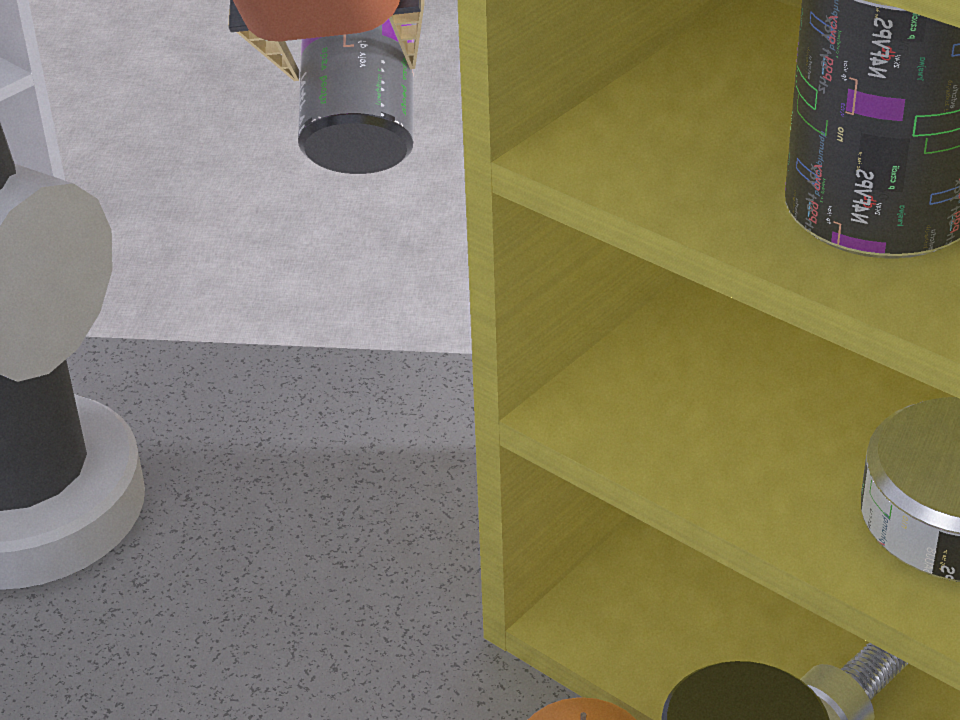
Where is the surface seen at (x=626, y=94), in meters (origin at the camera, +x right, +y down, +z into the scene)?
(0.063, -0.114, 0.783)

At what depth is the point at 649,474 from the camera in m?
0.80

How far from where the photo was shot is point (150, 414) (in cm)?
108.2

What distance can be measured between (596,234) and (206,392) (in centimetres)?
43.4

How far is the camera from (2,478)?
955 millimetres

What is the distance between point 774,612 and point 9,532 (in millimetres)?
399

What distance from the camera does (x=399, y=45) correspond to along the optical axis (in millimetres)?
1172

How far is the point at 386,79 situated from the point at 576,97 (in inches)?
15.67

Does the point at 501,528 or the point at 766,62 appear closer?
the point at 766,62

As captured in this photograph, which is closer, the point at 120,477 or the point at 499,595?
the point at 499,595

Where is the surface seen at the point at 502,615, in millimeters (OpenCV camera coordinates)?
(11, 128, 911)

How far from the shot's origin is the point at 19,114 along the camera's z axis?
215.1 centimetres

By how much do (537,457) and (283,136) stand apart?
68.45 inches

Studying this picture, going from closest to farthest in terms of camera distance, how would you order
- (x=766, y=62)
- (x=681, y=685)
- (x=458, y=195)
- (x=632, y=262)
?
(x=681, y=685) → (x=766, y=62) → (x=632, y=262) → (x=458, y=195)

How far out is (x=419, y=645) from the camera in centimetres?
93.1

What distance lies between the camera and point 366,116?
113.8cm

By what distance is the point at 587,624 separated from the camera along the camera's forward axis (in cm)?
91.9
